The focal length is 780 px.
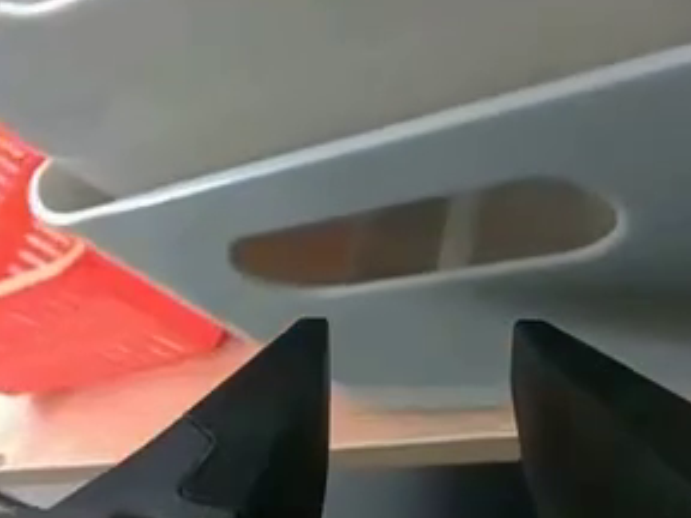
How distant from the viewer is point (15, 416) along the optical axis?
10.08 inches

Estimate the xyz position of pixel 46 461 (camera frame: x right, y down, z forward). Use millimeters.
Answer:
(-89, 60, 235)

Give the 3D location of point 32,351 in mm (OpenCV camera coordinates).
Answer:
(-87, 25, 217)

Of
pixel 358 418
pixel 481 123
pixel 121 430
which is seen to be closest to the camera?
pixel 481 123

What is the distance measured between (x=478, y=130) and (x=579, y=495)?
40mm

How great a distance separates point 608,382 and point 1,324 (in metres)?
0.167

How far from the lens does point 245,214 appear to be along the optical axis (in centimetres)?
10.6

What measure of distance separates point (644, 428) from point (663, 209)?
0.097 feet

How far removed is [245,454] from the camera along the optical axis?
6.8 centimetres

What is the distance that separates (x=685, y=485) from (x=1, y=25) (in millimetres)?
83

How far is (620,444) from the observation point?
73mm

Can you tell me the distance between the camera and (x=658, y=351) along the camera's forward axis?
124mm

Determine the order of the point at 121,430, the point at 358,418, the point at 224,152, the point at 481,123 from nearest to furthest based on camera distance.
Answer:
the point at 481,123 < the point at 224,152 < the point at 358,418 < the point at 121,430

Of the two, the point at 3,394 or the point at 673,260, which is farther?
the point at 3,394

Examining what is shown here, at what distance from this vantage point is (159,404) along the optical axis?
22.1 centimetres

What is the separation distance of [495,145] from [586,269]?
0.029 m

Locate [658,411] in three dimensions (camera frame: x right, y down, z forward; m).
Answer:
(0.030, 0.015, 0.076)

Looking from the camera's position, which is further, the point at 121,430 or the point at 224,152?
the point at 121,430

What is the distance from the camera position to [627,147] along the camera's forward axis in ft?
0.268

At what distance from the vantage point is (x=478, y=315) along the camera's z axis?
12.1cm

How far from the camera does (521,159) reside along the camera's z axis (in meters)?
0.086

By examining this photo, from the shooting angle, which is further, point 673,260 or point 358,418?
point 358,418

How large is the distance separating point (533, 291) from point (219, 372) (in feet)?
0.398
